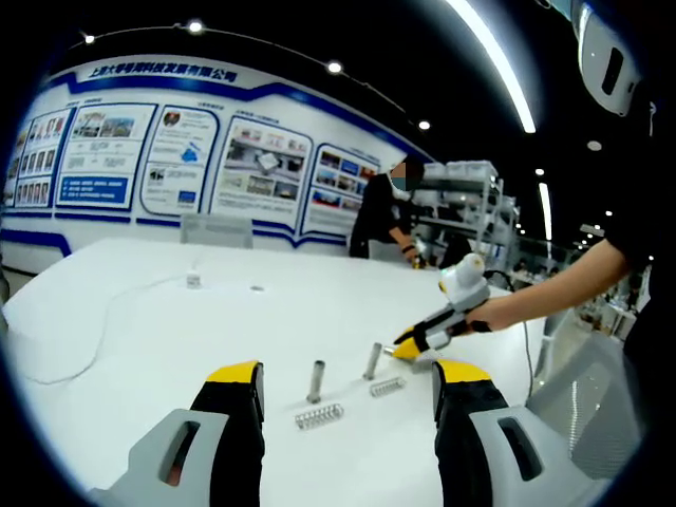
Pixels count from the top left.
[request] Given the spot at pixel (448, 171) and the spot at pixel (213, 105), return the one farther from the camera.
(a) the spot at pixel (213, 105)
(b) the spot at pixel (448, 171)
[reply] (b) the spot at pixel (448, 171)
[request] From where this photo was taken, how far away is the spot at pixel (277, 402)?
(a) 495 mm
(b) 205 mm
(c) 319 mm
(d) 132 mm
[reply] (b) 205 mm
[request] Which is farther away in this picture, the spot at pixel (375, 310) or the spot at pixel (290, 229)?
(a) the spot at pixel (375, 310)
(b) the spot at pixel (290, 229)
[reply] (b) the spot at pixel (290, 229)
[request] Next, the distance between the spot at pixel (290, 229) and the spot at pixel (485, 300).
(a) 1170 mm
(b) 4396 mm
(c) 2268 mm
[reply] (c) 2268 mm
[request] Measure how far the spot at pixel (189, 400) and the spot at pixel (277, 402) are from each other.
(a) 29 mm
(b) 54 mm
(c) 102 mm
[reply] (c) 102 mm
